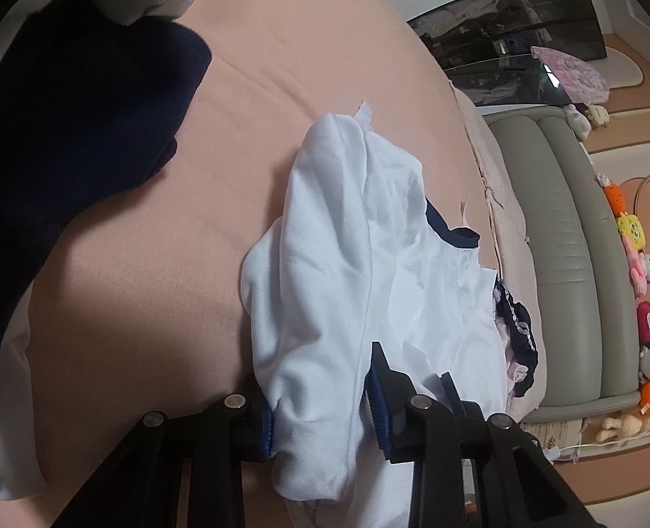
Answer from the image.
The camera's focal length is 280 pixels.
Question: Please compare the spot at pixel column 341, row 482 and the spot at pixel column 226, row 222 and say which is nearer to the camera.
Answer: the spot at pixel column 341, row 482

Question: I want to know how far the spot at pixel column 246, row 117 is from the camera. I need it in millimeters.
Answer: 129mm

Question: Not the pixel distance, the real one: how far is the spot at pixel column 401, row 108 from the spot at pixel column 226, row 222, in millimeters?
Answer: 331mm

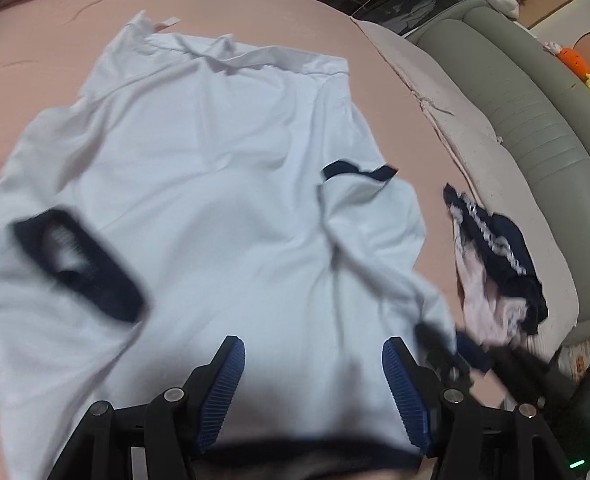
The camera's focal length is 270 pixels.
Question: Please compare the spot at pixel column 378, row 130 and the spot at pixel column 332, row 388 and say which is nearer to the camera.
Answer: the spot at pixel column 332, row 388

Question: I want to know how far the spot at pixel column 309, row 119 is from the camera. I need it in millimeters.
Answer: 283mm

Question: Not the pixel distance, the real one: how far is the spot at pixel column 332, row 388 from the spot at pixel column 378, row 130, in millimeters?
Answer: 374mm

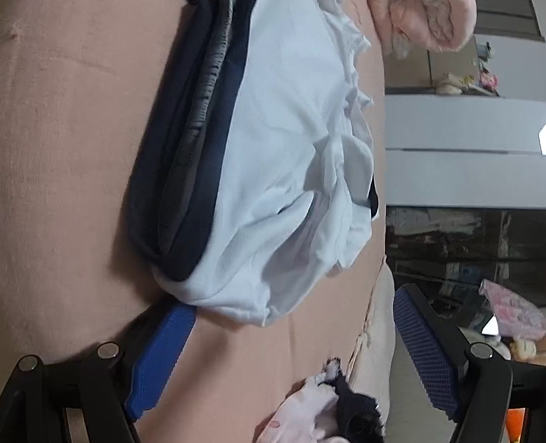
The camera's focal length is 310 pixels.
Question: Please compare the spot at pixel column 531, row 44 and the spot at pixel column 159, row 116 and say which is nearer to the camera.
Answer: the spot at pixel column 159, row 116

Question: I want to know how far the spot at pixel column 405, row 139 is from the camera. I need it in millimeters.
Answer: 2146mm

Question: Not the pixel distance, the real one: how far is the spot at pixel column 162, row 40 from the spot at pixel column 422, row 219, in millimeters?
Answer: 2474mm

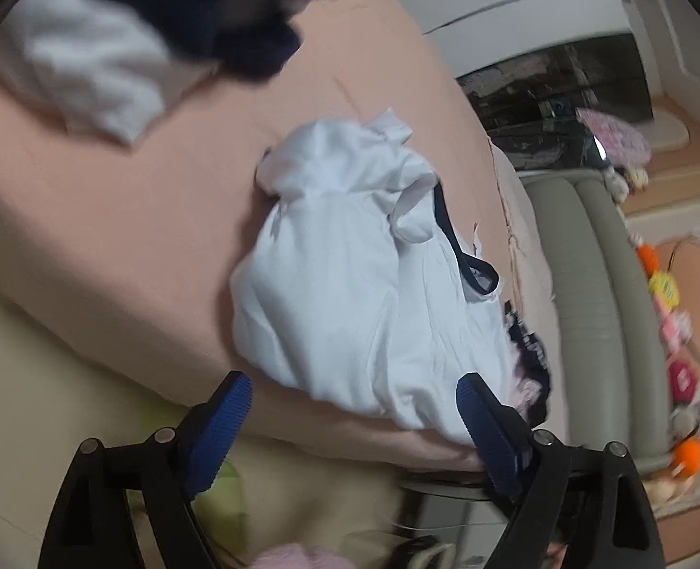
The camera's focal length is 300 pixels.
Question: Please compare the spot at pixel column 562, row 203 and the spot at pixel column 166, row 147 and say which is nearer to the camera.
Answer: the spot at pixel column 166, row 147

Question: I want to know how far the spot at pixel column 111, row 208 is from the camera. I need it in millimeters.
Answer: 87mm

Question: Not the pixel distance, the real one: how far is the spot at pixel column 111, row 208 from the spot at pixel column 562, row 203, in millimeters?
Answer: 1854mm

